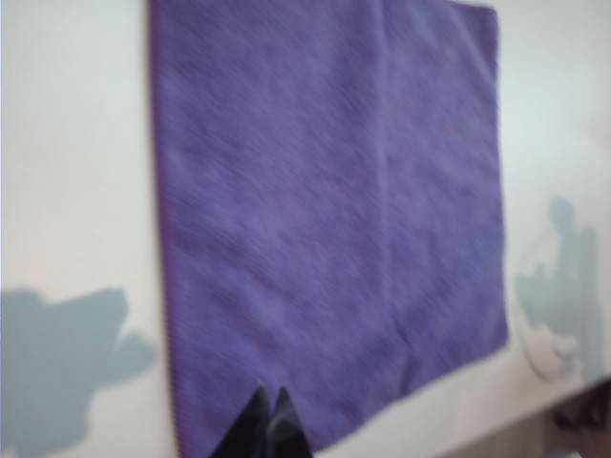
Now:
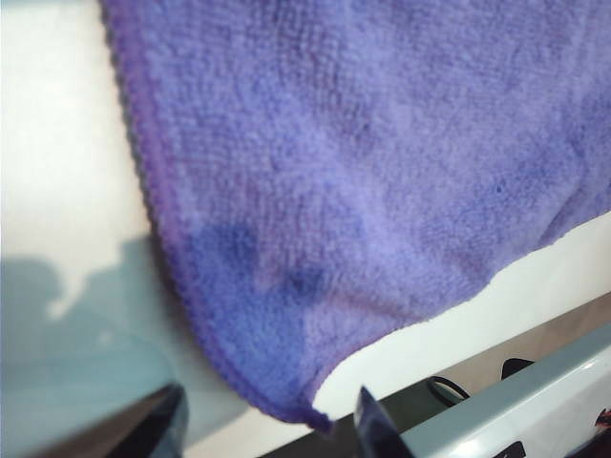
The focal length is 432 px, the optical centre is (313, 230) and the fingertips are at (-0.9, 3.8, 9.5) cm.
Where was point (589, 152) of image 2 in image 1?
[414, 338]
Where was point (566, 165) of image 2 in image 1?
[398, 347]
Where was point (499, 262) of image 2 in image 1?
[366, 408]
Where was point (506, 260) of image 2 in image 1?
[374, 406]
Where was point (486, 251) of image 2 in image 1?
[356, 401]
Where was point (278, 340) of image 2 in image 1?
out of view
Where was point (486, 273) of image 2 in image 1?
[359, 415]
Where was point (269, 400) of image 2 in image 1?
out of view
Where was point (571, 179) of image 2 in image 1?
[402, 354]
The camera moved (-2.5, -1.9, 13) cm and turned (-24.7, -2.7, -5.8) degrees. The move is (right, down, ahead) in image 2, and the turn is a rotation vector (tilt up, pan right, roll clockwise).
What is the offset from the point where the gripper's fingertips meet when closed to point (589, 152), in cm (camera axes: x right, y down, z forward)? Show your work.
Match in image 1: (414, 338)
Lens distortion: small
With the camera's turn undone = (414, 338) rotated by (24.7, 2.7, 5.8) degrees = (432, 160)
Parallax in x = 432 - 589 = -157 px
Pixels from centre = 432 - 313 = 119 px
Depth = (focal length * move right - pixels from centre * move ahead) / parallax = (432 * (-2.5) - 119 * 13) / (-157) = (-1080 - 1547) / (-157) = -2627 / (-157) = 16.7 cm
Right of the camera = (x - centre x) * depth / focal length = (589 - 313) * 16.7 / 432 = 10.7 cm
Down from the camera = (y - centre y) * depth / focal length = (152 - 230) * 16.7 / 432 = -3.0 cm
Offset = (right, down, depth) - fingertips = (10.7, -3.0, 16.7) - (-0.9, 3.8, 9.5) = (11.6, -6.8, 7.2) cm
Between the fingers? no
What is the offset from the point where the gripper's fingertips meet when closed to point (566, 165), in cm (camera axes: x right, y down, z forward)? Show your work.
Match in image 1: (398, 347)
Lens distortion: small
With the camera's turn undone = (398, 347) rotated by (24.7, 2.7, 5.8) degrees = (414, 167)
Parallax in x = 414 - 566 = -152 px
Pixels from centre = 414 - 313 = 101 px
Depth = (focal length * move right - pixels from centre * move ahead) / parallax = (432 * (-2.5) - 101 * 13) / (-152) = (-1080 - 1313) / (-152) = -2393 / (-152) = 15.7 cm
Right of the camera = (x - centre x) * depth / focal length = (566 - 313) * 15.7 / 432 = 9.2 cm
Down from the camera = (y - centre y) * depth / focal length = (165 - 230) * 15.7 / 432 = -2.4 cm
Offset = (right, down, depth) - fingertips = (9.2, -2.4, 15.7) - (-0.9, 3.8, 9.5) = (10.1, -6.2, 6.2) cm
Between the fingers? no
